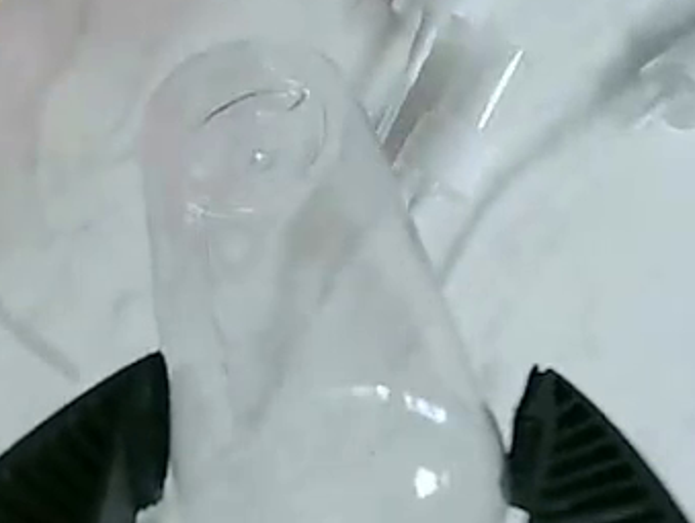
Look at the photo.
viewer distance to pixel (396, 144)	28.4 centimeters
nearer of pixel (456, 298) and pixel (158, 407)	pixel (158, 407)
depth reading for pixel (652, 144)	31.4 centimeters
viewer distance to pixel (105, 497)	10.6 centimeters
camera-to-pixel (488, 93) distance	29.3 centimeters
